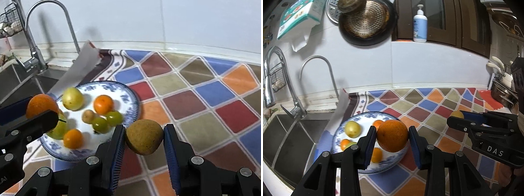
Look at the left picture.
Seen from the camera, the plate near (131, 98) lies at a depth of 0.334 meters.
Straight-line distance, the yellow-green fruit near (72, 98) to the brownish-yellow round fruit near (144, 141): 0.258 meters.
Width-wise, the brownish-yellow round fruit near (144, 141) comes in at 0.027 meters.
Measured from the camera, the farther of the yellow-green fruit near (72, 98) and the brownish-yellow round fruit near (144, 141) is the yellow-green fruit.
